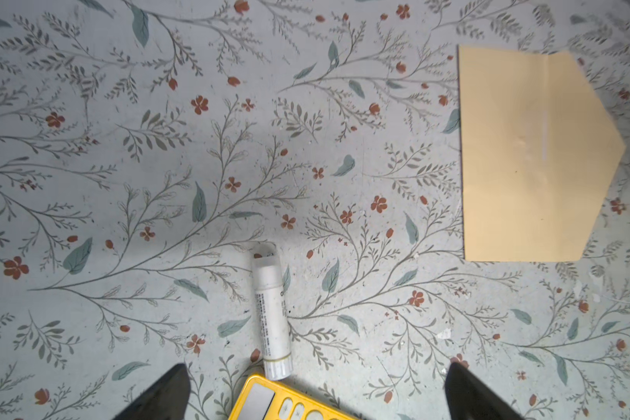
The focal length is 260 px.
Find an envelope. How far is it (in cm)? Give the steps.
Location: (543, 145)
Edges: (540, 54), (546, 260)
Apparent span = √((546 - 540)² + (260 - 54)²) = 206 px
Physical span ≈ 21.9 cm
Distance from the camera = focal length × physical span / apparent span = 260 × 21.9 / 206 = 27.6 cm
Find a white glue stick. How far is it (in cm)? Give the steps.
Location: (266, 263)
Edges: (259, 314), (286, 310)
Apparent span = √((286 - 259)² + (314 - 310)²) = 27 px
Physical span ≈ 2.3 cm
Distance from the camera = focal length × physical span / apparent span = 260 × 2.3 / 27 = 22.1 cm
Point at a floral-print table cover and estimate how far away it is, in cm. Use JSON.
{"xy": [164, 133], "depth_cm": 24.5}
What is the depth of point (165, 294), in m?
0.235
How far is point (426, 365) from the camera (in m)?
0.255
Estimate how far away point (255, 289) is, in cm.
22.4
